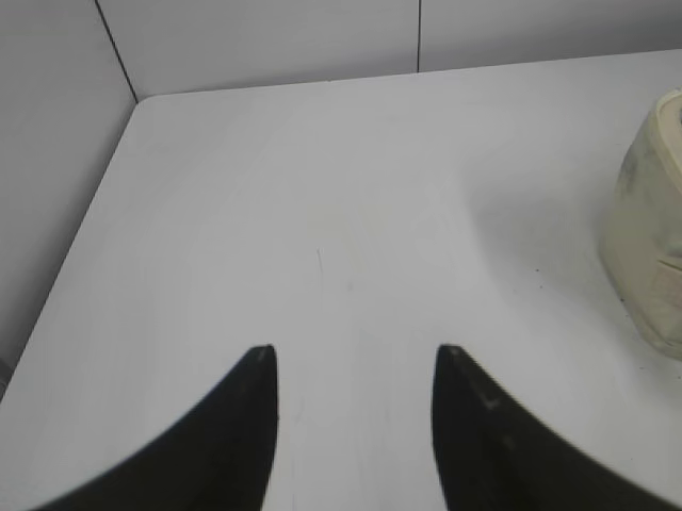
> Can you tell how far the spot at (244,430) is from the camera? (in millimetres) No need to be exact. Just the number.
89
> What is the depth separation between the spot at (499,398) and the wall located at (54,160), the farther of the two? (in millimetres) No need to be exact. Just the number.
446
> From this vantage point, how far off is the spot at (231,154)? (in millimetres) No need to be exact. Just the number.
601
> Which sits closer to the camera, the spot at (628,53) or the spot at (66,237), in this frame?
spot at (66,237)
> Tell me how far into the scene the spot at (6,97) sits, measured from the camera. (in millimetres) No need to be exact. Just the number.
474
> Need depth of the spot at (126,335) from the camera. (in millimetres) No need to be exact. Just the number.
440
